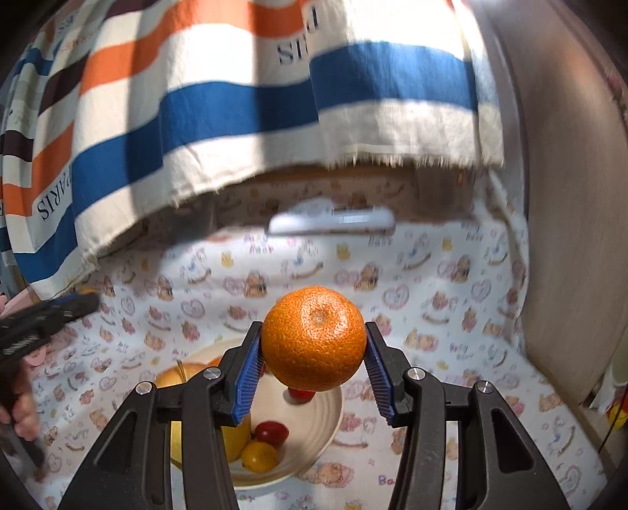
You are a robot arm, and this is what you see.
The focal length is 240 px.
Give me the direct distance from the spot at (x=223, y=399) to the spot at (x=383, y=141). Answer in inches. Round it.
8 inches
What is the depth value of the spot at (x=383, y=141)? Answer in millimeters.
174 millimeters
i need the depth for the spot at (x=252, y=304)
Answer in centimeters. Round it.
29 centimeters
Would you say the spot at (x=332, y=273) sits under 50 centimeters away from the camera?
Yes
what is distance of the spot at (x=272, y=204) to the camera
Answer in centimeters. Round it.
36 centimeters
